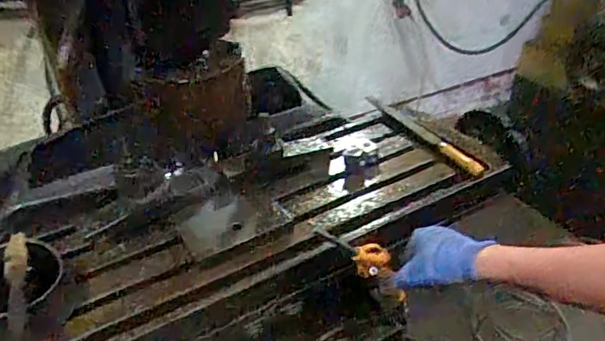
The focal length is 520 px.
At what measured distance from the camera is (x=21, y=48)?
144.6cm

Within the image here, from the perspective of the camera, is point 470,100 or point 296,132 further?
point 470,100

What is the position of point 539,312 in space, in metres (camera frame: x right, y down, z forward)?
(0.253, 0.152, 0.555)

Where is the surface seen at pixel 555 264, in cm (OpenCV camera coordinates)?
(26.6, 9.9, 54.4)

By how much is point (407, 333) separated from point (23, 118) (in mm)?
1458

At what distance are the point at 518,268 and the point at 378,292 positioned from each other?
0.526 feet

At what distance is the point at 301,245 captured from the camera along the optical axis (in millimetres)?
632

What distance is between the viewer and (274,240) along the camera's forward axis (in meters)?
0.634

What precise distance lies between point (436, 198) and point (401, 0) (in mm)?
1582

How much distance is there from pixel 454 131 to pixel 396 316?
0.367 m

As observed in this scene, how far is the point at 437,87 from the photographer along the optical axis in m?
2.492

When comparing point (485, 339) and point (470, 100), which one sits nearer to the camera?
point (485, 339)

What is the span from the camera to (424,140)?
2.658ft

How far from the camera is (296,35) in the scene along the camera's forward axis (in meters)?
1.908

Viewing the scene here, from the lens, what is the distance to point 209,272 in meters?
0.596

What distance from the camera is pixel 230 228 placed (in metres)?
0.631

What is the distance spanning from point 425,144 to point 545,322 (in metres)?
0.328

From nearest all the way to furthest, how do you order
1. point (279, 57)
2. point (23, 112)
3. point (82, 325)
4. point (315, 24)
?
point (82, 325) → point (23, 112) → point (315, 24) → point (279, 57)

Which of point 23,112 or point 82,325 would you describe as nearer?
point 82,325

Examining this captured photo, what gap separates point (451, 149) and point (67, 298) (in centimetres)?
55.5

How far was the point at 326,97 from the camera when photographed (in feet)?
7.102

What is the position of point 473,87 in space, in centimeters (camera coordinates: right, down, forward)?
(86.2, -41.9, 260.4)

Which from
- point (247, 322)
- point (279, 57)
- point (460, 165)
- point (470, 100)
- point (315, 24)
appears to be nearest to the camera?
point (247, 322)
